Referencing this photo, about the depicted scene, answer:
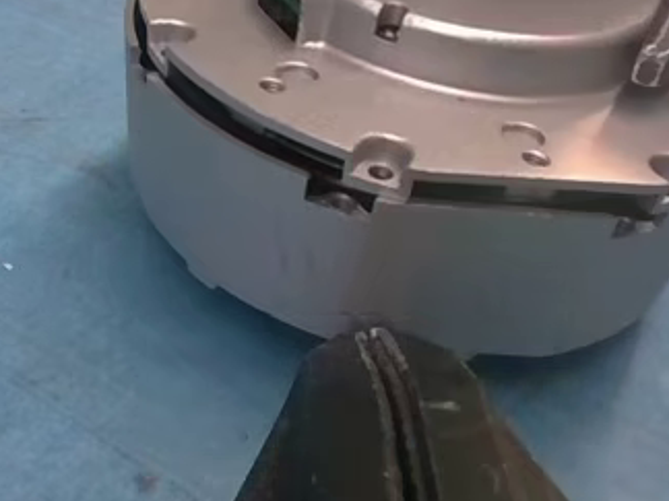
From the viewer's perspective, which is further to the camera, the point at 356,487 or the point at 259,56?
the point at 259,56

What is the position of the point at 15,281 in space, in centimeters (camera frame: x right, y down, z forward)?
(-4.9, 0.5, 12.2)

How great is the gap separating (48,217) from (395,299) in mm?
64

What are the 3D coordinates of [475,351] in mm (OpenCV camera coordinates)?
(19, 14, 111)

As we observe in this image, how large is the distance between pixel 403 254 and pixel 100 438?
0.05m

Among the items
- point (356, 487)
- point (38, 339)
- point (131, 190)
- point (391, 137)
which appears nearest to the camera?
point (356, 487)

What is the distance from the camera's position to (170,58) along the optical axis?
10.1 centimetres

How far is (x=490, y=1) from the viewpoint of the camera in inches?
4.15

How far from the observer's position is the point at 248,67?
9.9cm

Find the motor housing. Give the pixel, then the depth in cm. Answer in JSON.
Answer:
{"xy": [302, 234], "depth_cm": 10.0}

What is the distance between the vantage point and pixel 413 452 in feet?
0.23

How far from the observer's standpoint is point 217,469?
0.344 ft

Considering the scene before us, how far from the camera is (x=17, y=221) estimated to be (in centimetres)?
13.2

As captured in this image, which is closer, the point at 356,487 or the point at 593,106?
the point at 356,487

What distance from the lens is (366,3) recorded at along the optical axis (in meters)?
0.10

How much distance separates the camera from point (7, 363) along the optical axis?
11.1 cm

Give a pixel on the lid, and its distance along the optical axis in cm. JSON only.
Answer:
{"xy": [484, 5], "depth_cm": 10.4}

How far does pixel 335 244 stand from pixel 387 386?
0.02m

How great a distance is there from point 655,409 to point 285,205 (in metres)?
0.07
